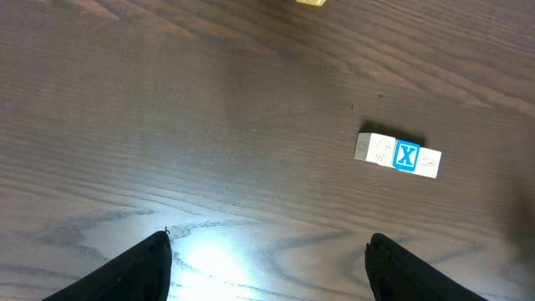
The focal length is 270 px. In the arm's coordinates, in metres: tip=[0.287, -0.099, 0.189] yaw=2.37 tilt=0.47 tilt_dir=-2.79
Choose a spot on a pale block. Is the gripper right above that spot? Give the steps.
Pale block: pixel (428, 163)
Spot straight below the gripper: (228, 176)
Error right in the image ≈ 0.215 m
Error up in the image ≈ 0.014 m
Image right, in the arm's axes = (cos(yaw), sin(yaw)) = (cos(2.37), sin(2.37)) = (-0.717, 0.697)
Image up, in the arm's axes = (-sin(yaw), cos(yaw)) = (-0.697, -0.717)
Move = error right × image right + error up × image up = 0.215 × (-0.717, 0.697) + 0.014 × (-0.697, -0.717) = (-0.164, 0.140) m
New position = tip + move = (0.287, -0.099) + (-0.164, 0.140) = (0.123, 0.041) m
Distance to move = √((-0.164)² + 0.140²) = 0.216 m
Lined up (within 0.02 m)? 0.216 ≥ 0.02, so no
